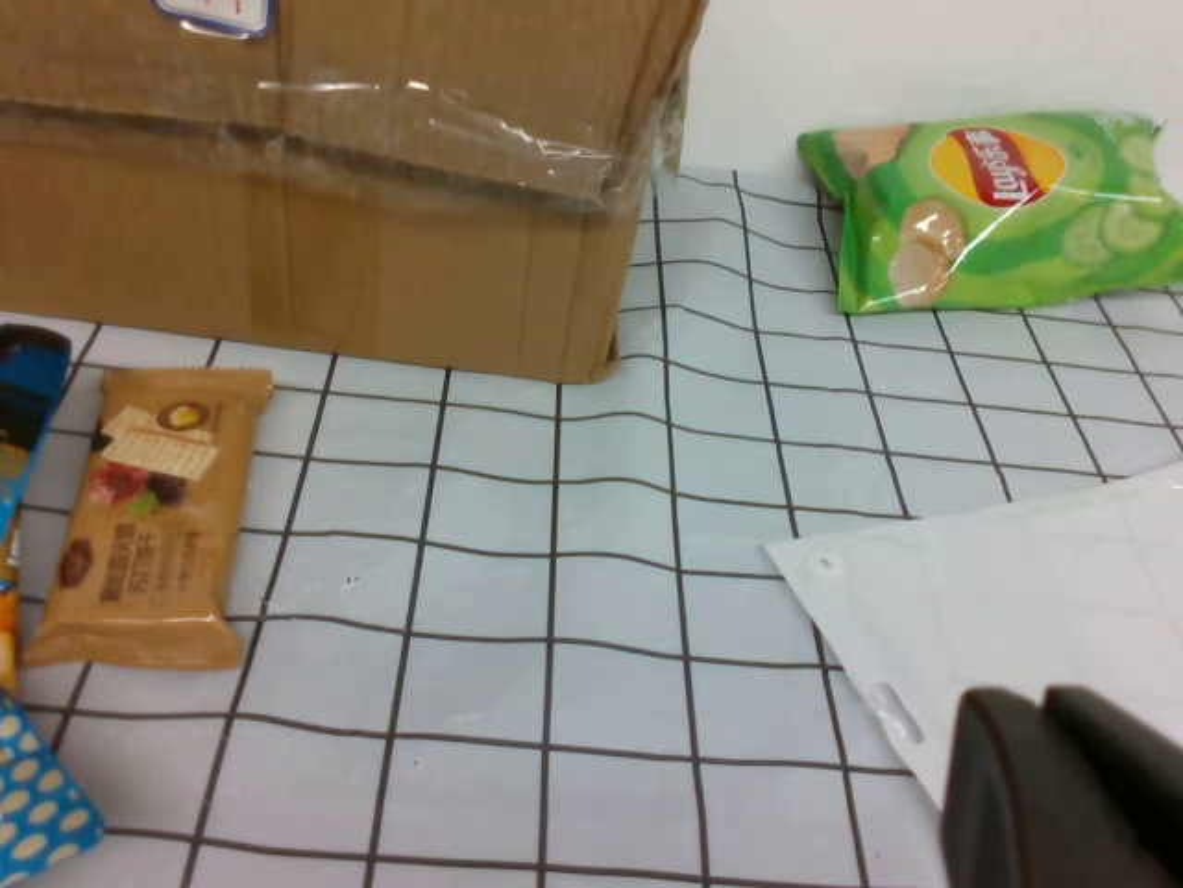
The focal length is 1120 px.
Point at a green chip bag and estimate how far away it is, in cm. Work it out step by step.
Location: (1021, 211)
Opposite edges: (985, 119), (1001, 307)
Span in pixels = √((1001 − 985)² + (307 − 119)²) = 189 px
Physical span ≈ 9.7 cm
Depth = focal length × physical span / span in pixels = 1120 × 9.7 / 189 = 57.5 cm
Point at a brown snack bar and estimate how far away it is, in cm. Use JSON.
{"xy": [141, 581], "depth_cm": 35.6}
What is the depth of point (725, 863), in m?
0.335
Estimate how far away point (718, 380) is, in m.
0.502
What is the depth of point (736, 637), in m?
0.397
